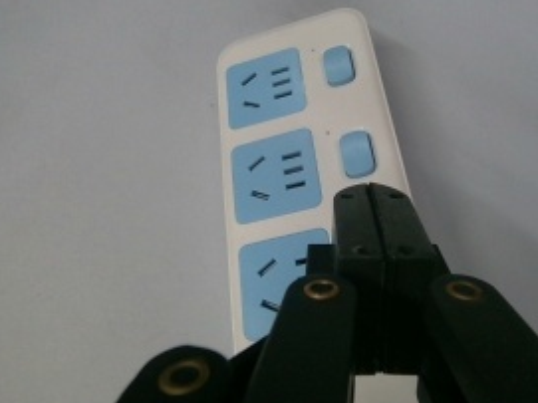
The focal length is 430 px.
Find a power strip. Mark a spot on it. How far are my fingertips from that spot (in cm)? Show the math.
Where the fingertips would meet: at (357, 211), depth ≈ 11.2 cm
Power strip: at (306, 128), depth ≈ 17.0 cm
Ahead = object depth - fingertip depth = 17.0 - 11.2 = 5.8 cm
Right of the fingertips ≈ -1.5 cm
Down from the fingertips ≈ -2.9 cm
Total distance = √(ahead² + right² + down²) = √(5.8² + (-1.5)² + (-2.9)²) = 6.7 cm
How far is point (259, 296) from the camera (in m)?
0.149
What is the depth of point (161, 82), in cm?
24.1
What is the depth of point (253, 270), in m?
0.153
